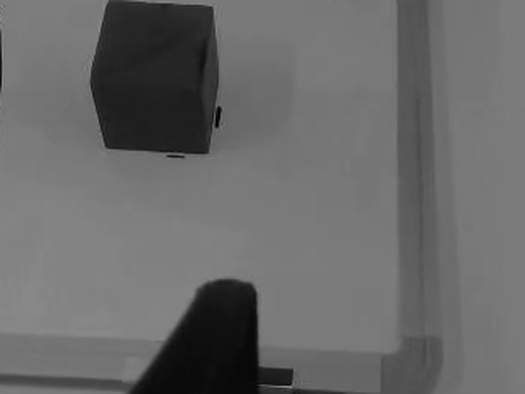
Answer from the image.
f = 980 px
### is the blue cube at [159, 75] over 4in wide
No.

